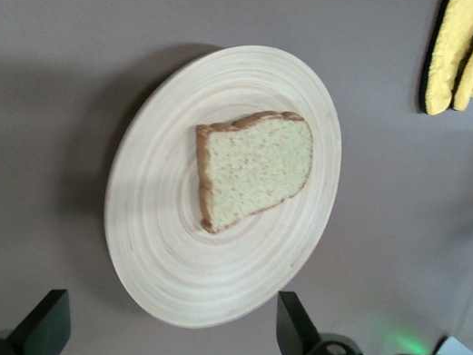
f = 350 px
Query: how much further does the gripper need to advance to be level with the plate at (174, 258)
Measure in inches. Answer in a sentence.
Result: Along the gripper's pointing direction, the plate at (174, 258) lies ahead of the fingertips by 8.0 in.
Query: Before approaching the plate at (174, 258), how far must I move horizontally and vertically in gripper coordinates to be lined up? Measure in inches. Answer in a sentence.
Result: Aligning the claw with the plate at (174, 258) in gripper coordinates takes 0.5 in to the left and 1.5 in down.
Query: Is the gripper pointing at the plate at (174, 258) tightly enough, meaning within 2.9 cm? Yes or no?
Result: No.
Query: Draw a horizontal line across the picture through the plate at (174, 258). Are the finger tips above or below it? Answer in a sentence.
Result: In the picture, the finger tips are below the plate at (174, 258).
